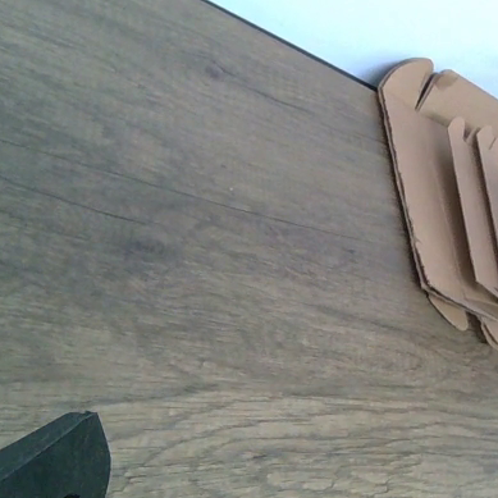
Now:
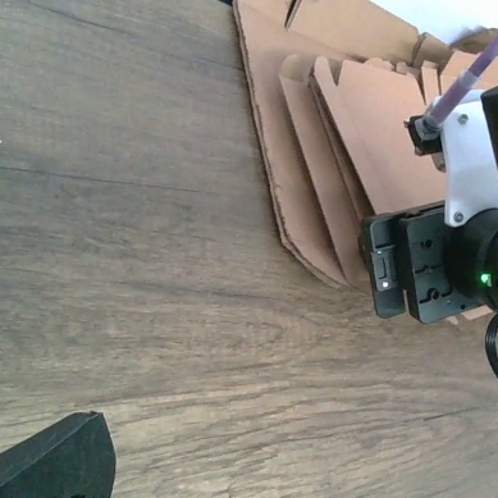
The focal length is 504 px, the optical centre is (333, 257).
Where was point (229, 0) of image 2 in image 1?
[374, 87]
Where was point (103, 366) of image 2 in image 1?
[299, 368]
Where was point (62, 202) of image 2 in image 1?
[270, 238]
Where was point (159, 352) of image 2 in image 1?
[336, 363]
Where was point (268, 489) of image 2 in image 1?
[414, 490]
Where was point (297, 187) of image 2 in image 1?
[432, 243]
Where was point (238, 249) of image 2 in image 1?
[388, 289]
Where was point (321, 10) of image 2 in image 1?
[447, 98]
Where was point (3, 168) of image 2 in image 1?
[233, 208]
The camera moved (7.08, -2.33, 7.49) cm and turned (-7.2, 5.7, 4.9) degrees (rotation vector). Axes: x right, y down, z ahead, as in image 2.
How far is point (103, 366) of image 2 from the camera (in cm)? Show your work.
Same point in image 1: (299, 368)
Lens distortion: small
Without the rotation = (299, 368) rotated by (7.2, -5.7, -4.9) degrees = (256, 308)
Parallax in x = 256 - 103 = 153 px
Pixels from centre = 256 - 333 = -77 px
Depth = (focal length * move right - pixels from centre * move ahead) / parallax = (504 * 7.08 - (-77) * 7.49) / 153 = (3568.32 - (-576.73)) / 153 = 4145.05 / 153 = 27.1 cm
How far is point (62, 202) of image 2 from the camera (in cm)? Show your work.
Same point in image 1: (270, 238)
Lens distortion: small
Without the rotation = (270, 238) rotated by (7.2, -5.7, -4.9) degrees = (213, 181)
Parallax in x = 213 - 62 = 151 px
Pixels from centre = 213 - 333 = -120 px
Depth = (focal length * move right - pixels from centre * move ahead) / parallax = (504 * 7.08 - (-120) * 7.49) / 151 = (3568.32 - (-898.8)) / 151 = 4467.12 / 151 = 29.6 cm
